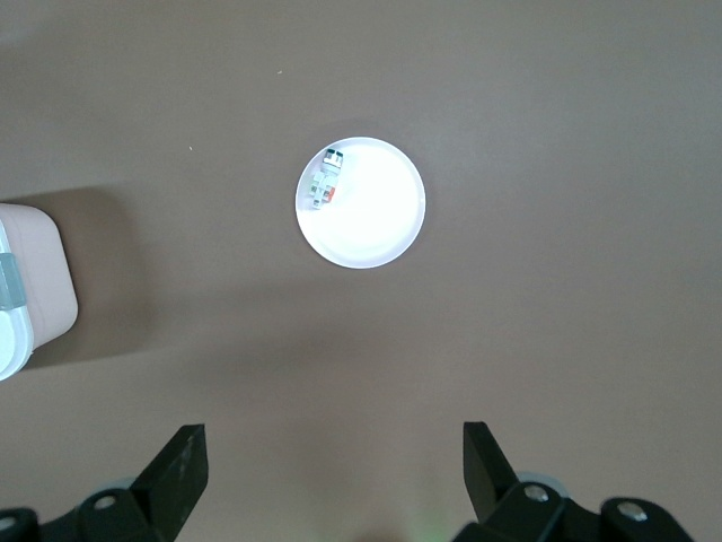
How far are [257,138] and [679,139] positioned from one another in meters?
0.600

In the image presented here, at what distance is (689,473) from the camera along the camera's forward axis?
69.1cm

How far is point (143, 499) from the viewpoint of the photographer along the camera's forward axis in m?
0.113

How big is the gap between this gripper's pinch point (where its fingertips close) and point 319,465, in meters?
0.592

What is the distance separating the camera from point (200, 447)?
0.485 ft

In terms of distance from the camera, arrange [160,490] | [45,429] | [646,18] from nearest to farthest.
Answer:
[160,490] → [646,18] → [45,429]

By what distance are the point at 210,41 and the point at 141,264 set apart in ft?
1.103

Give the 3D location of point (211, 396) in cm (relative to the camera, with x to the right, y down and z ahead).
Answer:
(-23.8, 19.4, 68.2)

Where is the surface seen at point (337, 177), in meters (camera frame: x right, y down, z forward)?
(-0.037, -0.135, 0.621)

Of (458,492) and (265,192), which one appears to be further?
(458,492)

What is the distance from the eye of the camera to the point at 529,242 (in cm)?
63.9

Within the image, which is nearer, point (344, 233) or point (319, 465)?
point (344, 233)

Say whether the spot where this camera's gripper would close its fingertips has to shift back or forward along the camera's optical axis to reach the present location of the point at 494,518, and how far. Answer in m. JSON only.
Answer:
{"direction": "back", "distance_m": 0.067}

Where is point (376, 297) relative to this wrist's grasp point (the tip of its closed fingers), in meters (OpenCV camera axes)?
(0.030, -0.023, 0.491)

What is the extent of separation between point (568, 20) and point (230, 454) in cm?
81.2

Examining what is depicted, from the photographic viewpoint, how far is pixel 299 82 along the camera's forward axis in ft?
2.003

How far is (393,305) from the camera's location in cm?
65.6

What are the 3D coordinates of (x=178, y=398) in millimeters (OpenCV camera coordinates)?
(-291, 197, 683)

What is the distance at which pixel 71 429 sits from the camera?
0.694 metres

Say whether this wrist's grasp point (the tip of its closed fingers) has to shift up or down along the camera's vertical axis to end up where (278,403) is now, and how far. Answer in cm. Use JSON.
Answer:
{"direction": "down", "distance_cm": 14.5}

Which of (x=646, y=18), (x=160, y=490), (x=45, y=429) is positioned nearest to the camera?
(x=160, y=490)

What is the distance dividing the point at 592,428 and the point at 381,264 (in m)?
0.424

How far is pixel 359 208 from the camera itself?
63.0 centimetres

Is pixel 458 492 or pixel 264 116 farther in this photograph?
pixel 458 492

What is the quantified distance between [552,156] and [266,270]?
445mm

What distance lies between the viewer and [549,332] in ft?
2.162

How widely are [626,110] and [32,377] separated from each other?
97.9 cm
